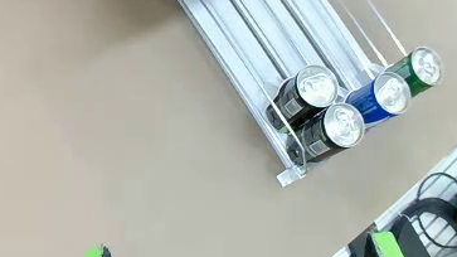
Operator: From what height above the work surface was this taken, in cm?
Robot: around 56.3 cm
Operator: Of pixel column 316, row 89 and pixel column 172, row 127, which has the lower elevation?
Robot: pixel column 172, row 127
